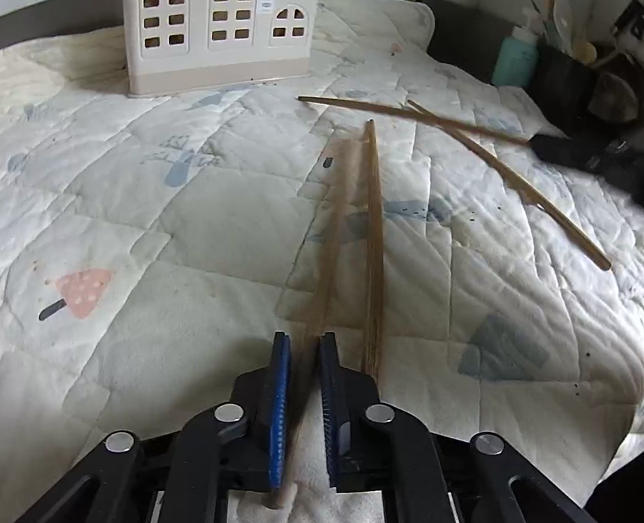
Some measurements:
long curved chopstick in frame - yes
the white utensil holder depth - 0.260 m
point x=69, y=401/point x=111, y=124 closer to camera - point x=69, y=401
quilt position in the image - x=14, y=238
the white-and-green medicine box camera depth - not found
